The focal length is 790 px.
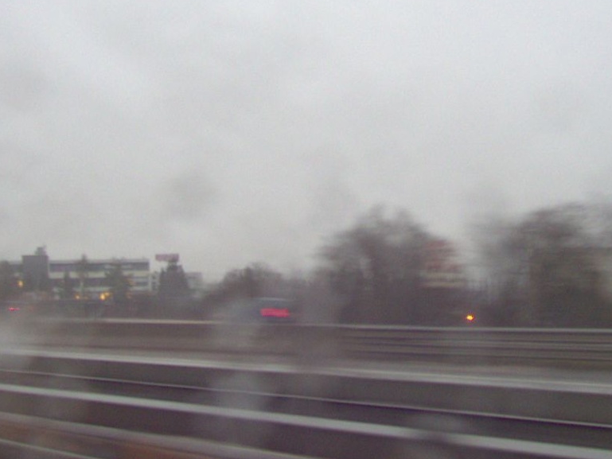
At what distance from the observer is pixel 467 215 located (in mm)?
19774

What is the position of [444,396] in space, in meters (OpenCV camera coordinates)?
(0.76, 0.89, 4.31)

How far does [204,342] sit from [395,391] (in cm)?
1966

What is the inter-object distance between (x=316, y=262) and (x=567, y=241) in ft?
77.5

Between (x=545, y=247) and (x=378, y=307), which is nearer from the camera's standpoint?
(x=545, y=247)

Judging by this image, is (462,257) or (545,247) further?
(545,247)

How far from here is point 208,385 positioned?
5.45m

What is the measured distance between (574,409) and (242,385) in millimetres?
2192

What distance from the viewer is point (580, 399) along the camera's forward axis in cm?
381

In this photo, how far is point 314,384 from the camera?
192 inches

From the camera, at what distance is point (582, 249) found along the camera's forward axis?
36185 millimetres

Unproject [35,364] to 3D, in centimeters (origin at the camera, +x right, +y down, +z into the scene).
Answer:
(-240, 117, 692)

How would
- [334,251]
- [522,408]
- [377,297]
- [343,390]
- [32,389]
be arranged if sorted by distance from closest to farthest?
[522,408]
[343,390]
[32,389]
[377,297]
[334,251]

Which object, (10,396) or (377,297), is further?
(377,297)

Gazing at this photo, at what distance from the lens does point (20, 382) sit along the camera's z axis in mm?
7149

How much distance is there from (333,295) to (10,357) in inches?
1461

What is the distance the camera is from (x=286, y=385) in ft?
16.4

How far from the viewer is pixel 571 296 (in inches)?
1431

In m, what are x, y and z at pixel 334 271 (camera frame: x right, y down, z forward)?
(1.70, 2.44, 46.89)

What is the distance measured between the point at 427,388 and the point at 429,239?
15.8 metres

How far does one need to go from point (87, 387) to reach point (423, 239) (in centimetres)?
1381

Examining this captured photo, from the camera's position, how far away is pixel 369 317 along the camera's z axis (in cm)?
4304

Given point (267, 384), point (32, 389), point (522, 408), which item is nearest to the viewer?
point (522, 408)
